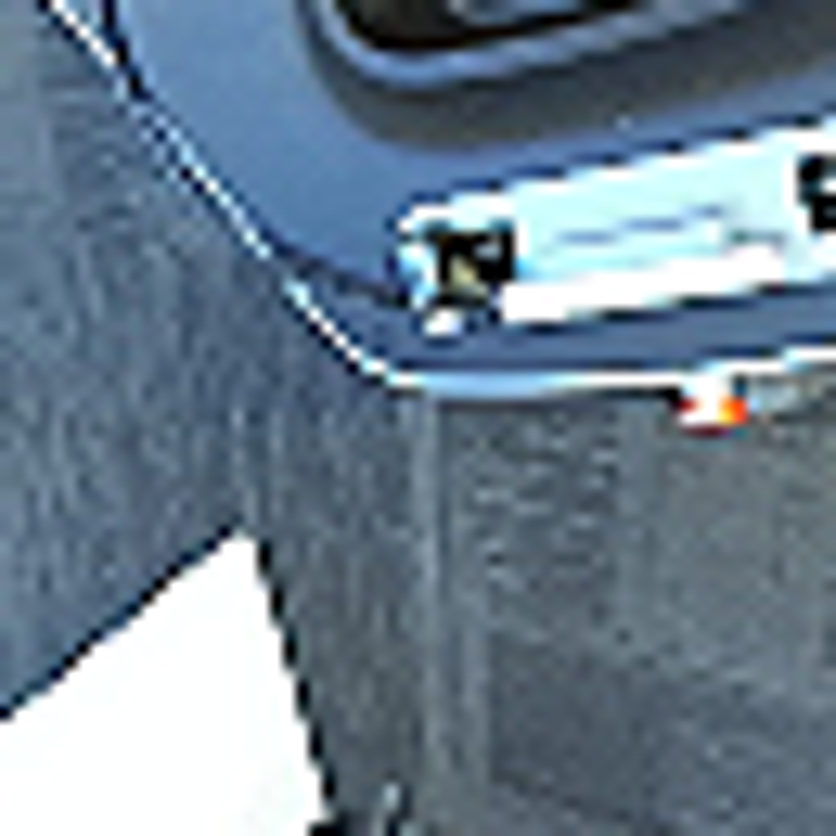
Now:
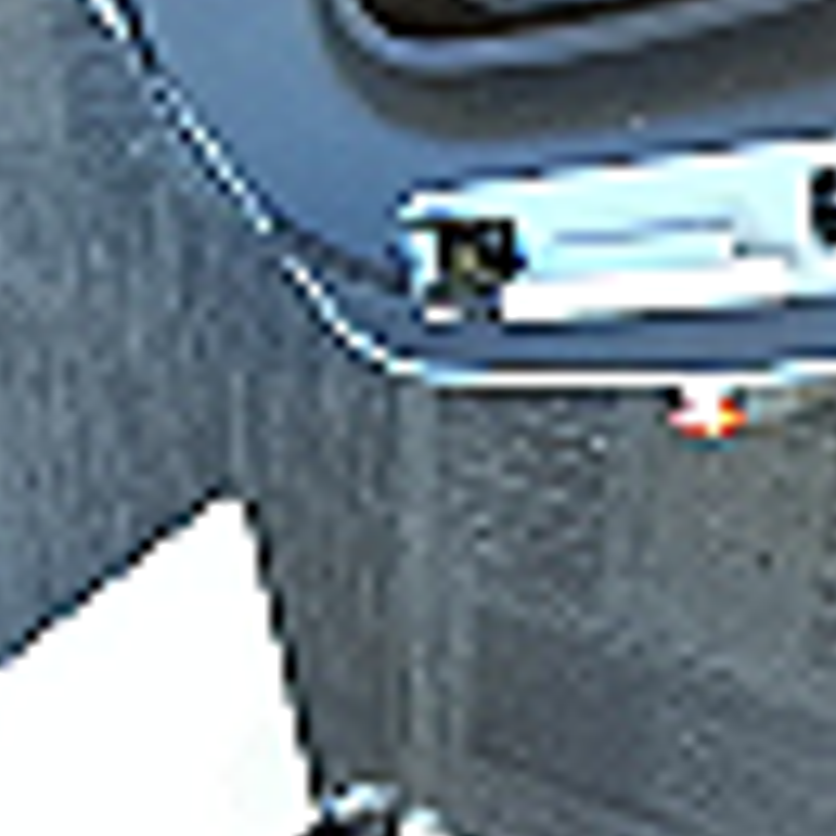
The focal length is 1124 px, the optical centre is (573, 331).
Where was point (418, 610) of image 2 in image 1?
[431, 639]
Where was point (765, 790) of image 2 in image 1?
[786, 801]
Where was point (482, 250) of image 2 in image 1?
[479, 264]
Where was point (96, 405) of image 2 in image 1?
[99, 452]
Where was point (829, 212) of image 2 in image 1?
[818, 199]
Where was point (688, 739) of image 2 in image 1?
[707, 754]
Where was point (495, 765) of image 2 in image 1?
[518, 792]
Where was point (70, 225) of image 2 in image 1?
[69, 274]
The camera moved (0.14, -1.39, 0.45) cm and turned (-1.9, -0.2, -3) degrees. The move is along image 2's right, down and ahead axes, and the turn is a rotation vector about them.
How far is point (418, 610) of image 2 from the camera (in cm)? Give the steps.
Match in image 1: (431, 639)
Lens distortion: small
Without the rotation = (431, 639) rotated by (1.9, 0.2, 3) degrees = (421, 592)
Disparity in y = 592 - 610 = -18 px
Pixels from centre = 592 - 331 = 261 px
Depth = (focal length · move down - pixels from centre · move ahead) / disparity = (1124 · (-1.39) - 261 · 0.45) / (-18) = (-1562.36 - 117.45) / (-18) = -1679.81 / (-18) = 93.3 cm
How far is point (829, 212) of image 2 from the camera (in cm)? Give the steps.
Match in image 1: (818, 199)
Lens distortion: small
Without the rotation = (818, 199) rotated by (1.9, 0.2, 3) degrees = (831, 174)
Disparity in y = 174 - 212 = -38 px
Pixels from centre = 174 - 331 = -157 px
Depth = (focal length · move down - pixels from centre · move ahead) / disparity = (1124 · (-1.39) - (-157) · 0.45) / (-38) = (-1562.36 - (-70.65)) / (-38) = -1491.71 / (-38) = 39.3 cm
